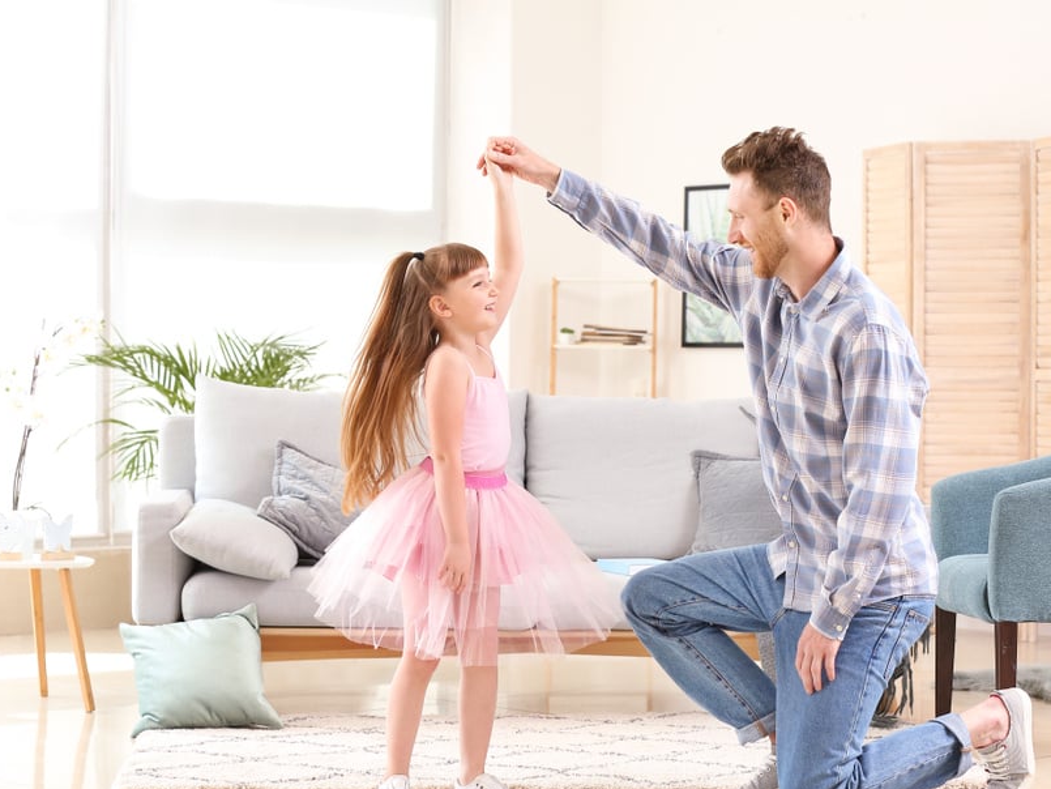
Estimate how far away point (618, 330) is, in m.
7.29
